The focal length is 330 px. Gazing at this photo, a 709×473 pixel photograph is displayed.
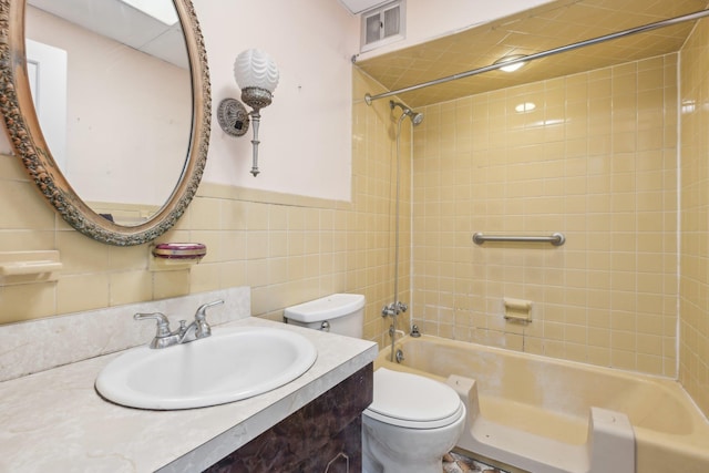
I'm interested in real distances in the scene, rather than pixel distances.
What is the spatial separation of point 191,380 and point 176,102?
0.81 m

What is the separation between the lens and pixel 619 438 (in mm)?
1284

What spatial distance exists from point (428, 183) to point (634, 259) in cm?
128

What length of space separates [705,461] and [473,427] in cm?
80

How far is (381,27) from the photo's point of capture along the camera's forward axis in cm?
172

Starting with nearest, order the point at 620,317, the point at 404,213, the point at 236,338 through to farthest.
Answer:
the point at 236,338 → the point at 620,317 → the point at 404,213

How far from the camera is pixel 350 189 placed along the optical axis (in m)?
1.81

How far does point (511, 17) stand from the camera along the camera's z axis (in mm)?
1391

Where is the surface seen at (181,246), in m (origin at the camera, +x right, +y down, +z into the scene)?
(-0.48, 0.03, 0.91)

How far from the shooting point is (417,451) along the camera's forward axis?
1.13 metres

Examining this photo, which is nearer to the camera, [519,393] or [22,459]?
[22,459]

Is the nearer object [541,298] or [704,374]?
[704,374]

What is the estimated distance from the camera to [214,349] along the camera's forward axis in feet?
3.06

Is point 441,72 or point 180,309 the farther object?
point 441,72

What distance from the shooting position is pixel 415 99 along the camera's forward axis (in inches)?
89.9

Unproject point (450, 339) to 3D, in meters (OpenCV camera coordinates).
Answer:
(0.67, 0.72, 2.28)

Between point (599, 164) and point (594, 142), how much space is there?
133mm

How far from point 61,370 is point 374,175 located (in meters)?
1.66

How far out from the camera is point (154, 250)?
92 cm

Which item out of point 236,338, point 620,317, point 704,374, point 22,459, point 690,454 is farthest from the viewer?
point 620,317

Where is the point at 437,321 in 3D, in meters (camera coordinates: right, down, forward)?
(0.59, 0.61, 2.35)

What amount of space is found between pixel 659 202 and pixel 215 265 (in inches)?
86.5

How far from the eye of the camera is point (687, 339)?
5.20 ft
